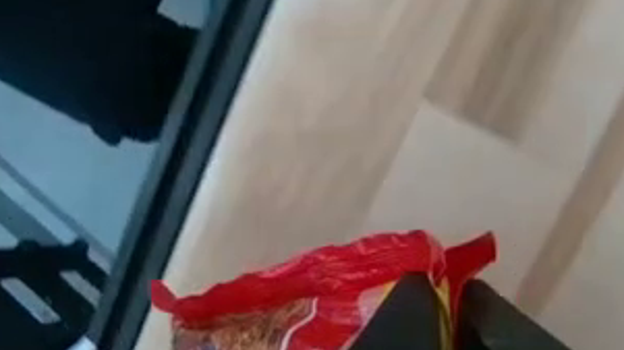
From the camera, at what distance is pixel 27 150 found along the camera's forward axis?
5.202 ft

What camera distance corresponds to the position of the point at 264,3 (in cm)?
19.2

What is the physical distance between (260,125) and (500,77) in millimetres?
70

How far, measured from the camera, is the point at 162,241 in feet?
0.69

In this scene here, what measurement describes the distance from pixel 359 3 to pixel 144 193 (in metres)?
0.09

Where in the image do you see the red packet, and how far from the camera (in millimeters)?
[312,334], 123 millimeters

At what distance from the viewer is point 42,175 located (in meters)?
1.56

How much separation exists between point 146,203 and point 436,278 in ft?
0.44

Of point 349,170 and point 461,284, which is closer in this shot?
point 461,284

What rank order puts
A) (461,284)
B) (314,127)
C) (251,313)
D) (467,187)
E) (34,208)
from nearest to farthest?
(461,284), (251,313), (467,187), (314,127), (34,208)

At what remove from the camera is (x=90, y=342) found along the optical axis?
22.7 centimetres

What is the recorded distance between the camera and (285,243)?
186 mm

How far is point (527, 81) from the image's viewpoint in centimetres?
15.1

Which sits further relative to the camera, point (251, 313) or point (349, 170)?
point (349, 170)

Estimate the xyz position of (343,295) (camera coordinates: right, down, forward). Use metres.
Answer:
(0.006, 0.022, 0.121)

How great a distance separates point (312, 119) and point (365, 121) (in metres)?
0.02

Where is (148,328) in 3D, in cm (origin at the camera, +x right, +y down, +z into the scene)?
(-5.0, 4.8, 21.3)

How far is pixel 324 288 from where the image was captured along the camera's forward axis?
0.12 metres
